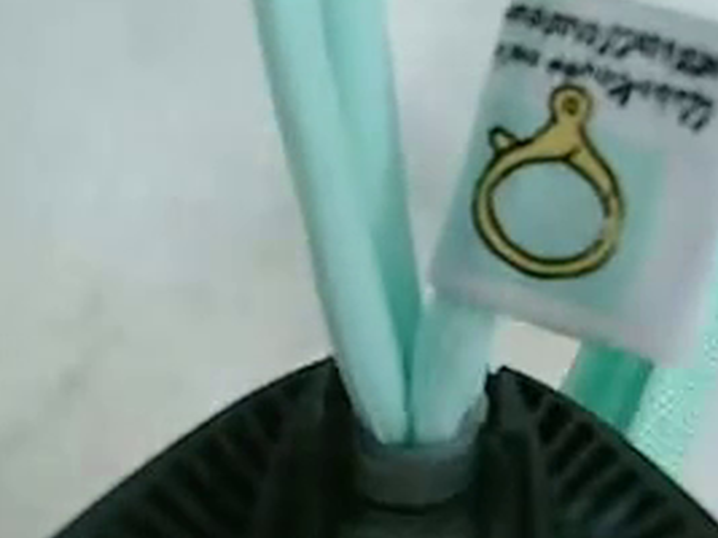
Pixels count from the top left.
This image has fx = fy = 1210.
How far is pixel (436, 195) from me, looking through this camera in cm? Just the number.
28.2
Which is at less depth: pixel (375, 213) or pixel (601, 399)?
pixel (375, 213)
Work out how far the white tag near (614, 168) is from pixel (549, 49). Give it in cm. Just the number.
1.2
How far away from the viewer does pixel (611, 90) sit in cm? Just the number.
10.6
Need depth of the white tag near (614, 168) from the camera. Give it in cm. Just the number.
10.6
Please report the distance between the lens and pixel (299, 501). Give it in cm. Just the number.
11.7
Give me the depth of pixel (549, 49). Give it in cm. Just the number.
10.8
